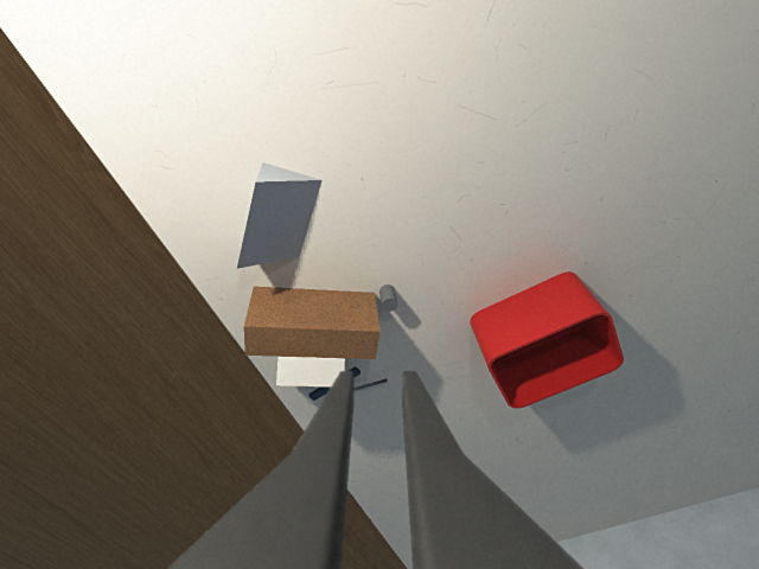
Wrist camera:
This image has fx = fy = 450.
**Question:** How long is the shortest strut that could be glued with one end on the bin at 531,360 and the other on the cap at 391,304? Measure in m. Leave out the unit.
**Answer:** 0.10

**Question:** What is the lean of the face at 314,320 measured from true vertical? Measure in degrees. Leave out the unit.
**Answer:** 0

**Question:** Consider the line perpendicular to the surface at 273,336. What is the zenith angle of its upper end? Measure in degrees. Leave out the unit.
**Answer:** 0

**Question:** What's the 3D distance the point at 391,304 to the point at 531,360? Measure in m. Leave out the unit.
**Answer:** 0.21

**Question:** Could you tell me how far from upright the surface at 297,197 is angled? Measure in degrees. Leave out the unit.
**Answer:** 49

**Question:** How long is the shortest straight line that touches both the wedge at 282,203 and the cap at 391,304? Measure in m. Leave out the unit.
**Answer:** 0.10

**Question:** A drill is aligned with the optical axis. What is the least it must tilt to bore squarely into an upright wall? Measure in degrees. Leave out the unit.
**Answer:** 56

